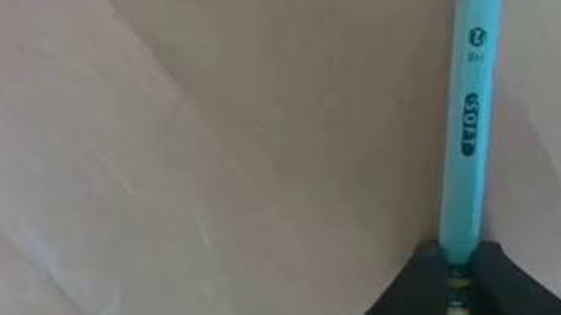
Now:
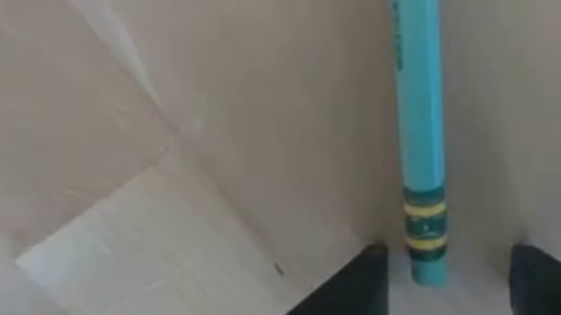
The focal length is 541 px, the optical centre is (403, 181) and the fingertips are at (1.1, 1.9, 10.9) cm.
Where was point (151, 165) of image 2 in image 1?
out of view
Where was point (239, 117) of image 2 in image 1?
[150, 302]
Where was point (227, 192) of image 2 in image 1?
out of view
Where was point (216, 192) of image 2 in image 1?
out of view
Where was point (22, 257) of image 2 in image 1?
out of view
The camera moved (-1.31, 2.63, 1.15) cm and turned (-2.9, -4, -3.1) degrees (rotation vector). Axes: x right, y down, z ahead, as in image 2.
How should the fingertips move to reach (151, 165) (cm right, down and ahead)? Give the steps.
In image 1: out of view, so can't triangulate
Depth by eye ≈ 9.7 cm
Right of the camera = (x − centre x) × depth ÷ focal length = (151 − 403) × 9.7 ÷ 541 = -4.5 cm
Down from the camera = (y − centre y) × depth ÷ focal length = (165 − 181) × 9.7 ÷ 541 = -0.3 cm
Offset = (right, down, depth) − fingertips = (-4.5, -0.3, 9.7) − (1.1, 1.9, 10.9) = (-5.6, -2.2, -1.2) cm
Between the fingers? no
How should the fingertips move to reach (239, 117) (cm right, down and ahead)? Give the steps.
In image 1: (150, 302)
Lens distortion: small
Without the rotation = (150, 302) rotated by (2.9, 4, 3.1) degrees = (192, 258)
Parallax in y = 258 − 117 = 141 px
Pixels from centre = 258 − 181 = 77 px
Depth = (focal length × move down − pixels from centre × move ahead) ÷ parallax = (541 × 2.63 − 77 × 1.15) ÷ 141 = (1422.83 − 88.55) ÷ 141 = 1334.28 ÷ 141 = 9.5 cm
Right of the camera = (x − centre x) × depth ÷ focal length = (239 − 403) × 9.5 ÷ 541 = -2.9 cm
Down from the camera = (y − centre y) × depth ÷ focal length = (117 − 181) × 9.5 ÷ 541 = -1.1 cm
Offset = (right, down, depth) − fingertips = (-2.9, -1.1, 9.5) − (1.1, 1.9, 10.9) = (-4.0, -3.0, -1.4) cm
Between the fingers? no
